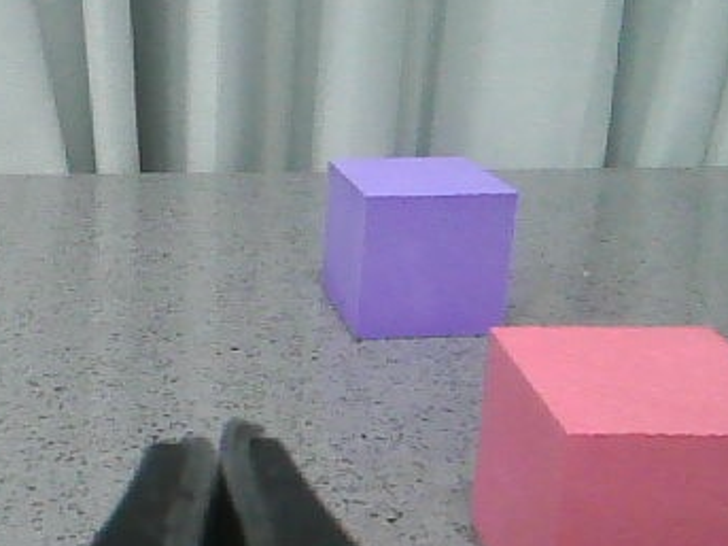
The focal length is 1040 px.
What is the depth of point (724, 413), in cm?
23.1
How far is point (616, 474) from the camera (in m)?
0.23
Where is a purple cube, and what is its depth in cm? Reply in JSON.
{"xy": [419, 228], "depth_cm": 39.9}
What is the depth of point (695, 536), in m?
0.23
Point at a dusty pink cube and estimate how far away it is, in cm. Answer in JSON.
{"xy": [656, 479], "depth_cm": 22.6}
